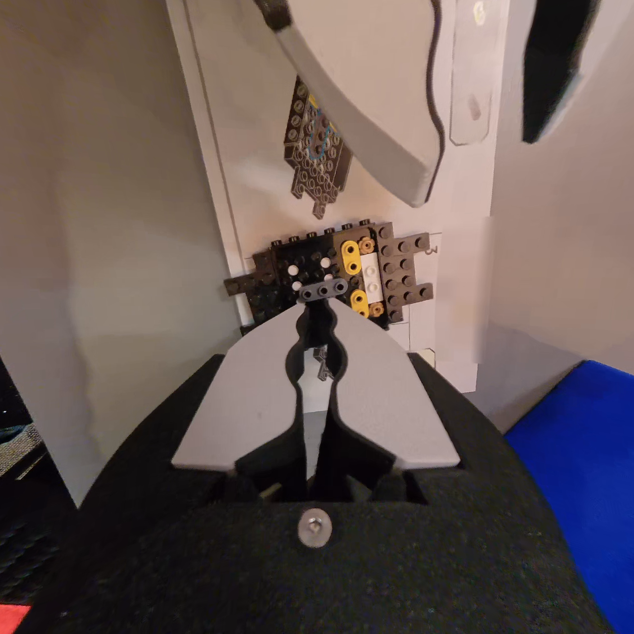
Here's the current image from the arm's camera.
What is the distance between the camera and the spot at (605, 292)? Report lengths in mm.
roughly 159 millimeters
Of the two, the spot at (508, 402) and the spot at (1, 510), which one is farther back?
the spot at (1, 510)
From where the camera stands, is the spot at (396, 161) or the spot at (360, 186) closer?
the spot at (396, 161)
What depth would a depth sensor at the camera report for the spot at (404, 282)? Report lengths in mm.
roughly 141 millimeters
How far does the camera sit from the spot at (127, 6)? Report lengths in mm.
roughly 112 millimeters
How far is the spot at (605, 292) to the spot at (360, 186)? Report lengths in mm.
roughly 149 millimeters
